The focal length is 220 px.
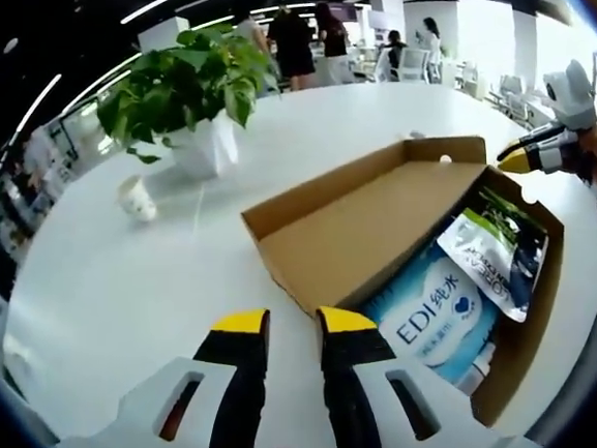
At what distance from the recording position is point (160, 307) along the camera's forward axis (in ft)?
0.79

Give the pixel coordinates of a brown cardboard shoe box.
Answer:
(536, 318)

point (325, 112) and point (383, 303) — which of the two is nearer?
point (383, 303)

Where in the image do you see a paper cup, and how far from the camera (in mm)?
(140, 200), 328 mm

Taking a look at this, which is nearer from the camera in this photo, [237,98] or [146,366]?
[146,366]

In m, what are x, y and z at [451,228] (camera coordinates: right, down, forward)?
(0.144, 0.006, 0.170)

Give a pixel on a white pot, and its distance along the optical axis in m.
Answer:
(205, 147), 0.373 m

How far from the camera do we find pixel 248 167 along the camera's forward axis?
1.426ft

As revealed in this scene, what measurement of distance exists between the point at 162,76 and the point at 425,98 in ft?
2.83

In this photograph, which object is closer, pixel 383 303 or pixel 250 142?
pixel 383 303

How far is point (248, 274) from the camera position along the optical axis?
0.865 feet

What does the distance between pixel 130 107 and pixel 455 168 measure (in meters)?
0.49

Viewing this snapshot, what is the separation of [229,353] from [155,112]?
349 millimetres

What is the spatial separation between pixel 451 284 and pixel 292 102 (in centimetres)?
75.7

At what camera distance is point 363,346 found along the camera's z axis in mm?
74

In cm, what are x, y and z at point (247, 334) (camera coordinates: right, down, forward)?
(-2.1, 4.7, 8.3)

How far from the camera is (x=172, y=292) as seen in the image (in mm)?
256

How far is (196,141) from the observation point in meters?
0.35

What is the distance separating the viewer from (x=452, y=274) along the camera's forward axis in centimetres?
16.0

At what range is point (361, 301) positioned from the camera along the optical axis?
0.17 m
